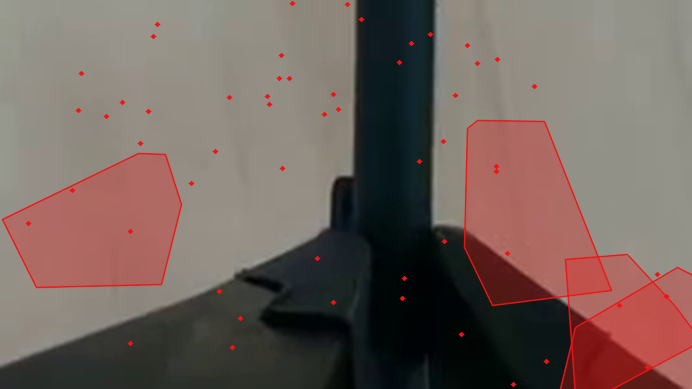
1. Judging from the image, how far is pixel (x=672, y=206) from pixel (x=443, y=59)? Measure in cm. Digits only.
7.5
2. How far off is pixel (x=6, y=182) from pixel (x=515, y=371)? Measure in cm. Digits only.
16.4
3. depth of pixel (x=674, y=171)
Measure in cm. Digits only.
23.5
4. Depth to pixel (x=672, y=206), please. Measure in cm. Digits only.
23.7
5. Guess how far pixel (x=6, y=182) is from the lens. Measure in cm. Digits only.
20.4
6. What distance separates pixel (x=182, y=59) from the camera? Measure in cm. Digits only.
20.6
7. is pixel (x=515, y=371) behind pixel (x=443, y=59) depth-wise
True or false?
false
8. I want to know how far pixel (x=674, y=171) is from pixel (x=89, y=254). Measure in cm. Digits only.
15.4
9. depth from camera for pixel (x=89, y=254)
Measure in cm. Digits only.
21.1
